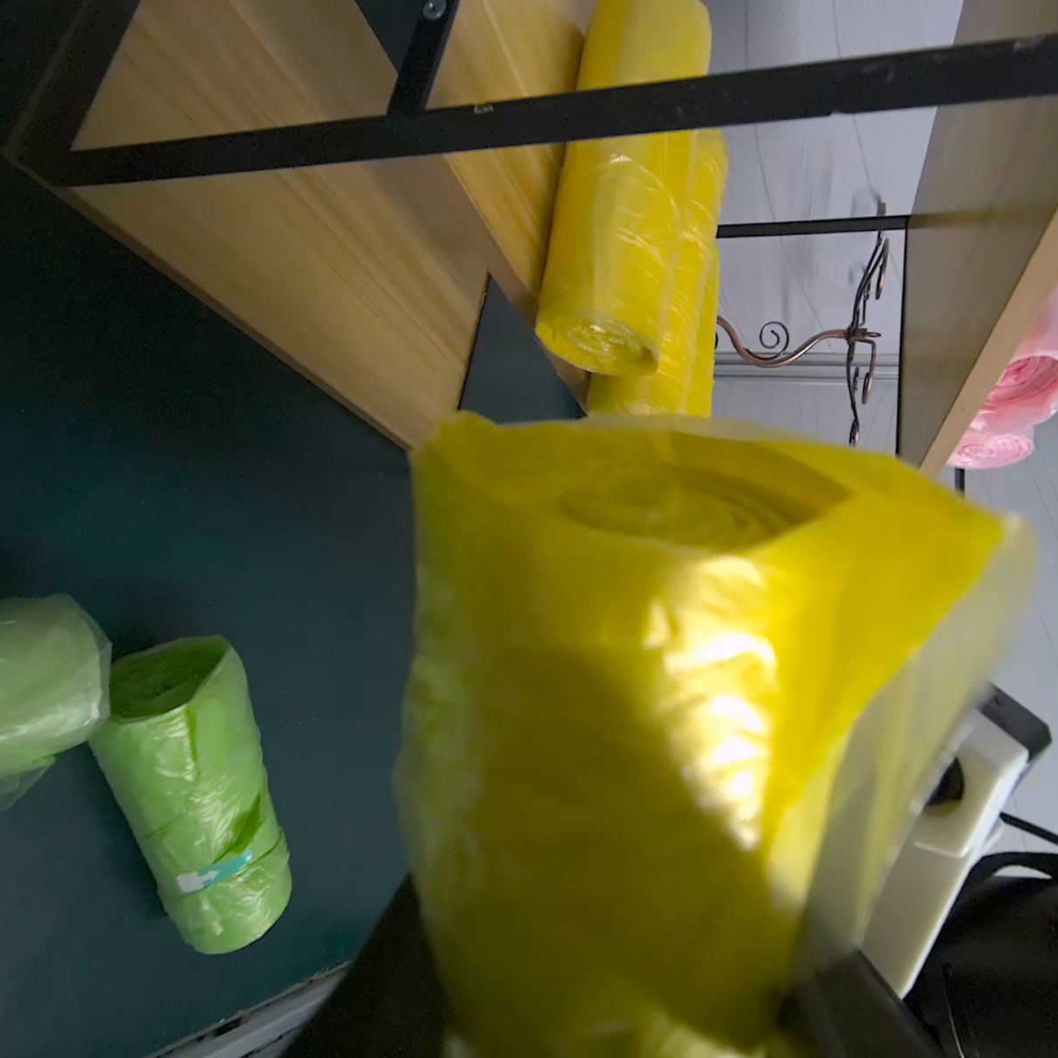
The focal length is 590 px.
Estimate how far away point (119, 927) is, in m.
0.266
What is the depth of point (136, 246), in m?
0.248
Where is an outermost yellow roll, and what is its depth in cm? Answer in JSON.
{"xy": [602, 314], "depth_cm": 20.6}
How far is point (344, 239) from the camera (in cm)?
34.7
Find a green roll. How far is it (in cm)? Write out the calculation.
Position in the image: (179, 751)
Edges: (152, 648), (226, 951)
Size in pixels = √((226 − 152)² + (951 − 648)²) = 312 px
Physical size ≈ 13.4 cm
Depth = focal length × physical size / size in pixels = 590 × 13.4 / 312 = 25.3 cm
